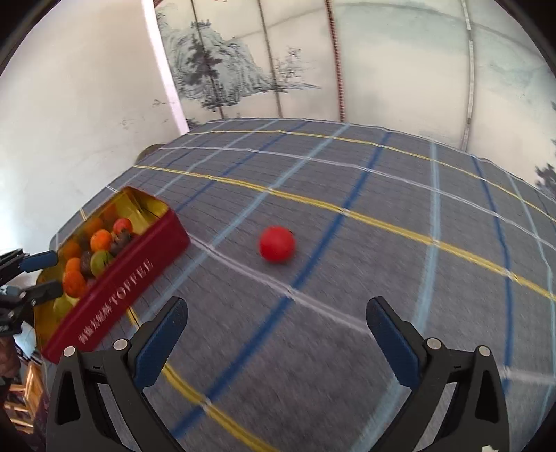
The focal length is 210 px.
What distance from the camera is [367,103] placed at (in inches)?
24.73

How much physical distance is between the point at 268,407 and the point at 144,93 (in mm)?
2006

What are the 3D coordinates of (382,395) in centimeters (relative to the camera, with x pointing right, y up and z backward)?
(6.8, -10.3, -9.7)

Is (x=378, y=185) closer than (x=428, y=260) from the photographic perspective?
No

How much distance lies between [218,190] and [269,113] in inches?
41.37

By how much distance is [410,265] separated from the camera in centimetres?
16.3

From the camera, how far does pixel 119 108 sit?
1094 mm

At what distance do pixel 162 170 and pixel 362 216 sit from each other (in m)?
0.435

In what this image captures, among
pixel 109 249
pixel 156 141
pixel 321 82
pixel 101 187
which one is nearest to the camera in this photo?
pixel 109 249

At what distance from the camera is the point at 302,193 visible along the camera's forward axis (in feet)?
0.856

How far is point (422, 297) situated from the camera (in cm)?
13.9

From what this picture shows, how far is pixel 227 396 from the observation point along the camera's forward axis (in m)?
0.113

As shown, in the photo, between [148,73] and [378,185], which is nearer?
[378,185]

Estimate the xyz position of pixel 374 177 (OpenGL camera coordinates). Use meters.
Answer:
(0.134, 0.081, -0.265)

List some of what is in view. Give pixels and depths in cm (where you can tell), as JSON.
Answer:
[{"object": "white wall", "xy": [70, 104]}, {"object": "tin", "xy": [115, 288], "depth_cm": 15.6}, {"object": "plaid cloth", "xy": [382, 278], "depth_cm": 16.0}]

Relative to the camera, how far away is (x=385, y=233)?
7.61 inches

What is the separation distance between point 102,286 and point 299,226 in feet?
0.675

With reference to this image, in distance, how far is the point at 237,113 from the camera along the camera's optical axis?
1243mm
